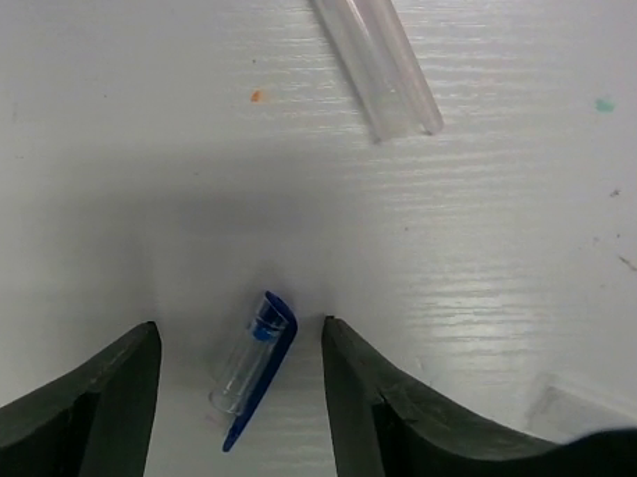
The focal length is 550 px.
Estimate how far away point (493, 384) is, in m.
0.152
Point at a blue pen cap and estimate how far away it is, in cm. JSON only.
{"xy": [255, 342], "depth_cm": 15.1}
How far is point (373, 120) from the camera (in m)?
0.132
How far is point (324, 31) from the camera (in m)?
0.126
